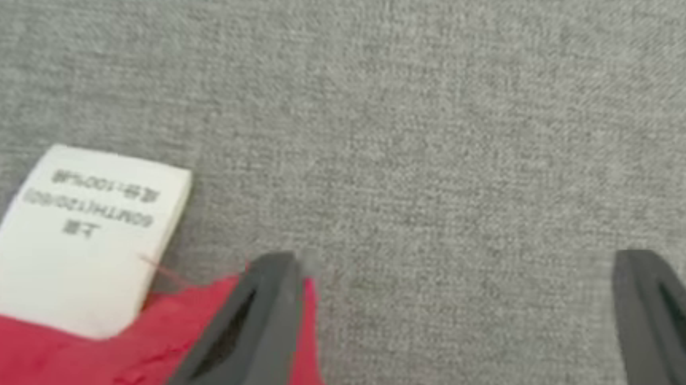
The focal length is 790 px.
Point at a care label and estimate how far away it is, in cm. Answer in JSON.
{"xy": [80, 241], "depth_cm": 12.8}
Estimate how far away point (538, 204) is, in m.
0.149
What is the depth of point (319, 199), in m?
0.143
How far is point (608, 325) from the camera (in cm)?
14.7
